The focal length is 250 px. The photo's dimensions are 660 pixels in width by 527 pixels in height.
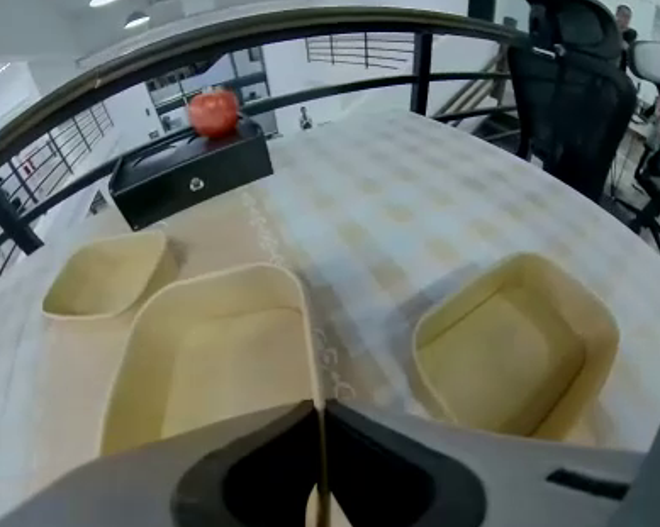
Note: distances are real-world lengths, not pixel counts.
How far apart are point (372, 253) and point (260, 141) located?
0.834ft

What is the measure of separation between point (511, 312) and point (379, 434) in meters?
0.197

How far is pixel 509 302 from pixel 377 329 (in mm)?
128

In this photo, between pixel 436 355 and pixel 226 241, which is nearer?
pixel 436 355

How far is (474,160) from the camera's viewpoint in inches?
16.28

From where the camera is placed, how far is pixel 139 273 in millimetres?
269

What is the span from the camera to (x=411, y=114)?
0.597 meters

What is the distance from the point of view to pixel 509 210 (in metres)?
0.311

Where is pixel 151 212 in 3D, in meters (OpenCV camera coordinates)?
(-0.269, -0.081, 0.337)

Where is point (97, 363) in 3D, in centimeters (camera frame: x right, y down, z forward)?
(-23.7, 10.1, 19.2)

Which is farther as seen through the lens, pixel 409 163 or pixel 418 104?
pixel 418 104

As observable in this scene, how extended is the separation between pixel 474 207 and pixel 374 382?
0.267 meters

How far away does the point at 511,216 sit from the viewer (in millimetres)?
303

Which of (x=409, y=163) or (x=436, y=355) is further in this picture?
(x=409, y=163)

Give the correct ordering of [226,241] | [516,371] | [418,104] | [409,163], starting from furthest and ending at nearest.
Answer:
[418,104]
[409,163]
[226,241]
[516,371]

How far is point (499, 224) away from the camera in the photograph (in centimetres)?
29.3

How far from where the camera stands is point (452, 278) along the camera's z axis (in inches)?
9.49

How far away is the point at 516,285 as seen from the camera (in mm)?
213

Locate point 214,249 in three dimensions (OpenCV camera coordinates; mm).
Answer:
(-139, -17, 292)

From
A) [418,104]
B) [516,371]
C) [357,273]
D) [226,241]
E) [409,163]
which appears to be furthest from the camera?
[418,104]

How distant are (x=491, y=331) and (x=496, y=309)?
24 millimetres

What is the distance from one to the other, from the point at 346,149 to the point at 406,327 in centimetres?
36.5

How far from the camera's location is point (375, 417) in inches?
3.44
